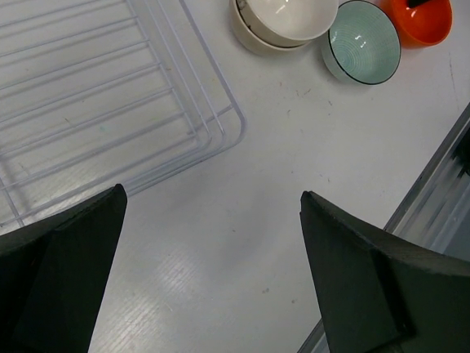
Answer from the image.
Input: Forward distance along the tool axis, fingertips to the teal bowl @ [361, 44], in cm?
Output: That'd be 32.4 centimeters.
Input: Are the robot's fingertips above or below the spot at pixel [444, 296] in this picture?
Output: The robot's fingertips appear above the spot at pixel [444, 296] in the picture.
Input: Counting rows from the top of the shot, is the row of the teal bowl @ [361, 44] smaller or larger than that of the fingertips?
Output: The row number is smaller for the teal bowl @ [361, 44].
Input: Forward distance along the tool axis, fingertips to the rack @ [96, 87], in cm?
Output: That'd be 20.4 centimeters.
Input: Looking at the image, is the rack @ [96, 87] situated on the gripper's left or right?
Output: The rack @ [96, 87]? left.
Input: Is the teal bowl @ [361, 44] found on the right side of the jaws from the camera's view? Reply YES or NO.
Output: YES
